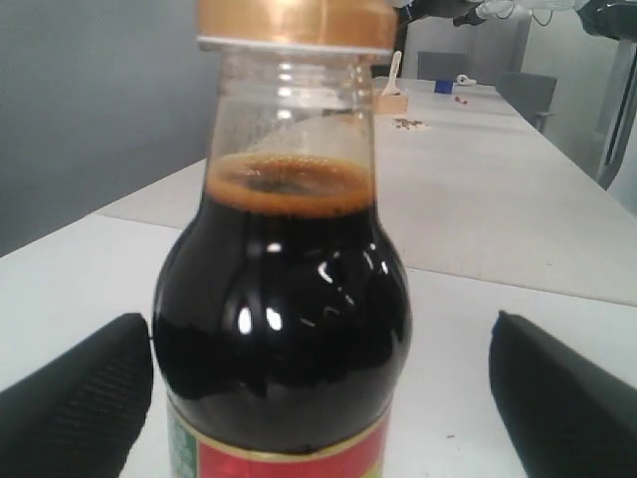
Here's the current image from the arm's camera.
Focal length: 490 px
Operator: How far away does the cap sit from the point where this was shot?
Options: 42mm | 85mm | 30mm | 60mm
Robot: 85mm
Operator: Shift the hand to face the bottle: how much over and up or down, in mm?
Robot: 9mm to the left and 16mm up
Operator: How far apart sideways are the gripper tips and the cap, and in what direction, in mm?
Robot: 1mm to the left
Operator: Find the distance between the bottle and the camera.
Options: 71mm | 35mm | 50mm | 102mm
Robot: 102mm
